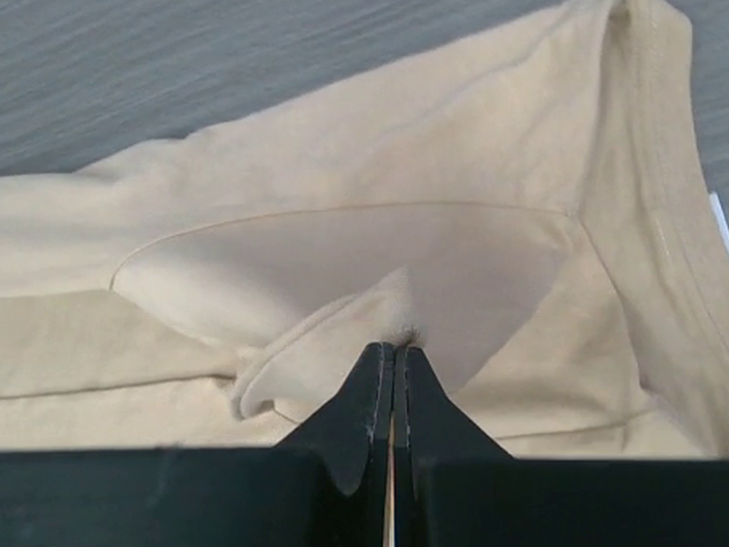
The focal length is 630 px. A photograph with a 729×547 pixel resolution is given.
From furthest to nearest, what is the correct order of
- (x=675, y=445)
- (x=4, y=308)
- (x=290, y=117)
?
1. (x=4, y=308)
2. (x=290, y=117)
3. (x=675, y=445)

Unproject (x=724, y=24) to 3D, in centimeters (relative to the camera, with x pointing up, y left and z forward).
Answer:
(10.7, -15.5, 26.1)

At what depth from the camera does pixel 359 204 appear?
317 mm

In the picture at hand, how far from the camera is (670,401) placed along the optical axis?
0.259 m

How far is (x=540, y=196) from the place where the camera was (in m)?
0.284

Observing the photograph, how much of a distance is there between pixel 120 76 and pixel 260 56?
9.4cm

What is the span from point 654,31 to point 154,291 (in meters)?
0.265

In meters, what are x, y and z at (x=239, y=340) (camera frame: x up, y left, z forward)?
(-0.034, 0.062, 0.317)

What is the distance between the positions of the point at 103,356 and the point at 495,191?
248 mm

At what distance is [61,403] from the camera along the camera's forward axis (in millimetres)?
389

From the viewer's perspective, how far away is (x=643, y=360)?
0.266m

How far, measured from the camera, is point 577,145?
0.899 ft

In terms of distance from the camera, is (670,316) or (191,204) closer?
(670,316)

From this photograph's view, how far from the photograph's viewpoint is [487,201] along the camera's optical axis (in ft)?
0.968

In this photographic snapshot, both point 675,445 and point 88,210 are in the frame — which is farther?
point 88,210

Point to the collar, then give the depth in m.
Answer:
[660, 143], 0.267 m

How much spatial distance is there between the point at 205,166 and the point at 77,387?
6.20 inches

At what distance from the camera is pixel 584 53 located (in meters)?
0.270
